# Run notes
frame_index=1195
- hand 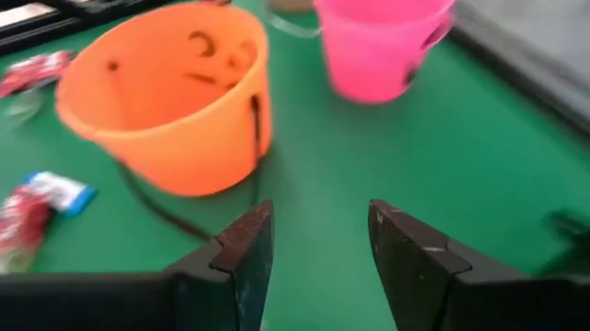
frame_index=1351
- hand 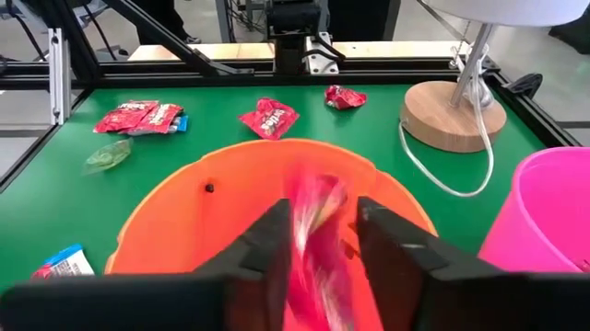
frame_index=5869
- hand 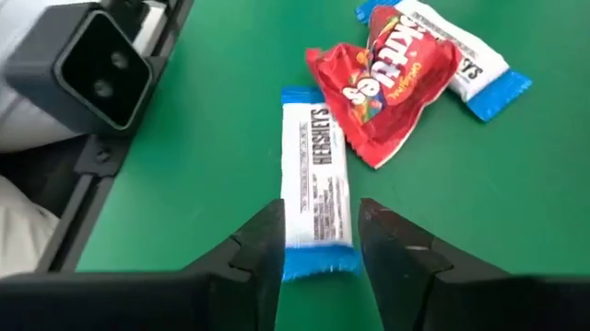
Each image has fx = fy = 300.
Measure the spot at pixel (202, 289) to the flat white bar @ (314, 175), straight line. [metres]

0.101 metres.

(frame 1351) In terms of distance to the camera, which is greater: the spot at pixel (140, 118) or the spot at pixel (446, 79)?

The spot at pixel (446, 79).

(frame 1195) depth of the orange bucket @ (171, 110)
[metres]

0.373 metres.

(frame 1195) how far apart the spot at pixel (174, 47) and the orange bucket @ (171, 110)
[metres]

0.079 metres.

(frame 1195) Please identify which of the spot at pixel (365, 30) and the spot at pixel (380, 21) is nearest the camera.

The spot at pixel (365, 30).

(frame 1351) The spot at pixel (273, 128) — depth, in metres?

0.427 metres.

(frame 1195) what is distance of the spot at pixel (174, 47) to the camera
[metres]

0.330 metres.

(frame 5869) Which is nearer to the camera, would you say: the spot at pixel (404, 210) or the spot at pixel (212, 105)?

The spot at pixel (404, 210).

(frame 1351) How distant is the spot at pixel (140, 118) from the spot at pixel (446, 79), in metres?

0.519 metres.

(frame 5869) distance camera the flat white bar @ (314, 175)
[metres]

0.133 metres.

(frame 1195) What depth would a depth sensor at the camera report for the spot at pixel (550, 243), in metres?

0.267 metres.

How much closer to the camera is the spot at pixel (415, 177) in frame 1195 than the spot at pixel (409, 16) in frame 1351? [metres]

2.732 metres.

